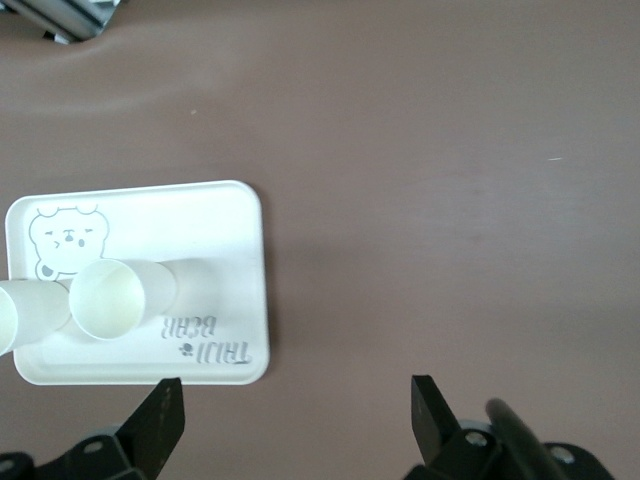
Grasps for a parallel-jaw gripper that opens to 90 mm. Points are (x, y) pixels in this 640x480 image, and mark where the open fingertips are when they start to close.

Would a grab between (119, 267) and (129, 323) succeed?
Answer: No

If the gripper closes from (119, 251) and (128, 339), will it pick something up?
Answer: Yes

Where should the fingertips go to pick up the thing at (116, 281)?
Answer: [[115, 251], [134, 339]]

